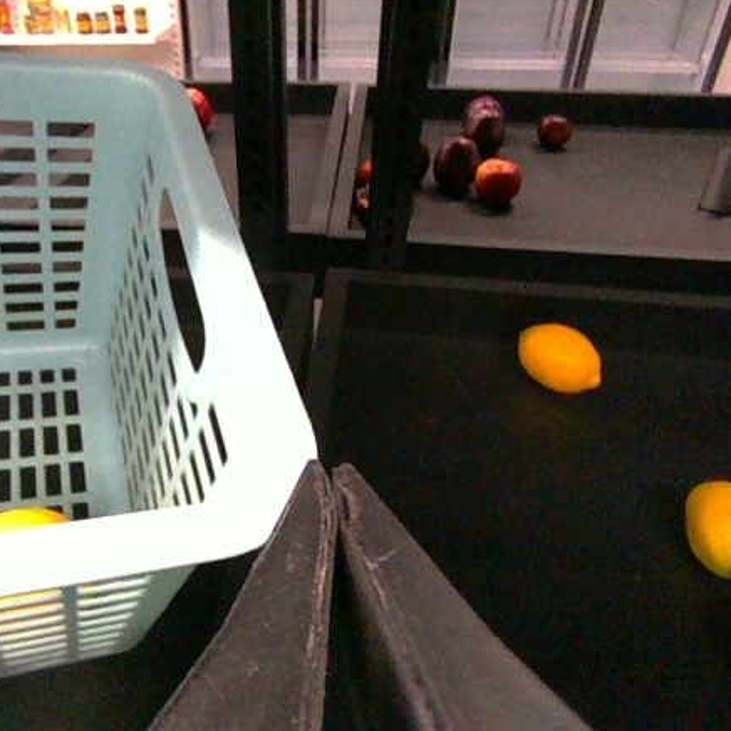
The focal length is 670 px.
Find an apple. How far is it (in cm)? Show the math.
Pixel: (497, 185)
Endpoints: (475, 181), (520, 181)
Span in pixels = 520 − 475 = 45 px
True span ≈ 7.2 cm
Distance = focal length × true span ÷ span in pixels = 670 × 7.2 ÷ 45 = 107.2 cm
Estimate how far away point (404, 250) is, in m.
0.811
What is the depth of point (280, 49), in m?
0.723
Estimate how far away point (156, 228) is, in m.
0.342
